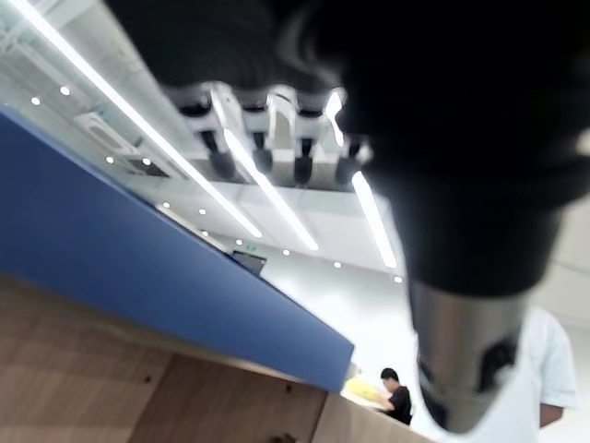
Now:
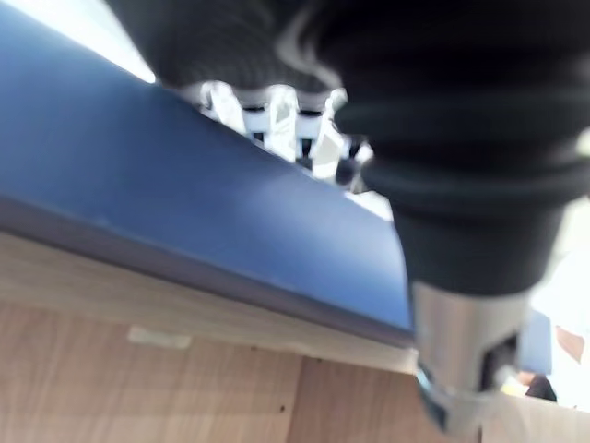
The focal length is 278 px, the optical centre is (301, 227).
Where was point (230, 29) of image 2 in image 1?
on the gripper
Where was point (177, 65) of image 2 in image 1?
on the gripper
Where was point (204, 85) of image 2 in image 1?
on the gripper
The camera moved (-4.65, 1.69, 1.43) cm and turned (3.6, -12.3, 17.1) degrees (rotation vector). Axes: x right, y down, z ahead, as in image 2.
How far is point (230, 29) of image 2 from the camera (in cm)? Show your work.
Same point in image 1: it moves with the camera, so can't triangulate
Depth ~ 5.5 cm
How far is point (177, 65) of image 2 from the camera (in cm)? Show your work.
Same point in image 1: it moves with the camera, so can't triangulate
Depth ~ 6.8 cm
